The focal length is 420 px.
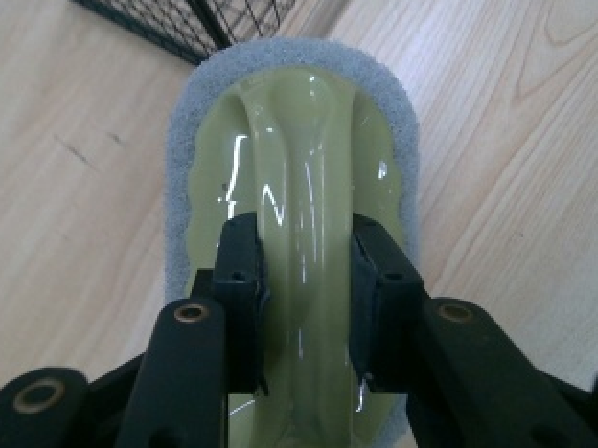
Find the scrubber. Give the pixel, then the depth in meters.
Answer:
(292, 138), 0.093 meters

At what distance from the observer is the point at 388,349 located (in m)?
0.080

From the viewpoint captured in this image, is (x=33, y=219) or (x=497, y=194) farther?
(x=33, y=219)

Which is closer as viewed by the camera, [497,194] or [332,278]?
[332,278]

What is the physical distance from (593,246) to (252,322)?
17.2 cm

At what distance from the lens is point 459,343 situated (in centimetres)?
6.6

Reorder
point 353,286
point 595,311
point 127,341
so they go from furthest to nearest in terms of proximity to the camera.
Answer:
point 127,341 → point 595,311 → point 353,286

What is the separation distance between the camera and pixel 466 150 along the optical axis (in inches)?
7.85

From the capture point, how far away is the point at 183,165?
12.1cm

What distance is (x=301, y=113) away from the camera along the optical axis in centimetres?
9.4

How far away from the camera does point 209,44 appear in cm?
21.8

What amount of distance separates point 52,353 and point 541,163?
264 millimetres

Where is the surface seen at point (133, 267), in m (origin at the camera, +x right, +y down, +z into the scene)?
(-0.090, 0.023, 0.218)

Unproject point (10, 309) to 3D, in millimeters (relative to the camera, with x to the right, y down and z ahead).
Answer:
(-169, 50, 227)

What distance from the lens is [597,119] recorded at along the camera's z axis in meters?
0.193

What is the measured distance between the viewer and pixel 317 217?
91 millimetres

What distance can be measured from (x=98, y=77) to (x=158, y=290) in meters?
0.133

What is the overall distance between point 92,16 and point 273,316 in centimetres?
24.5
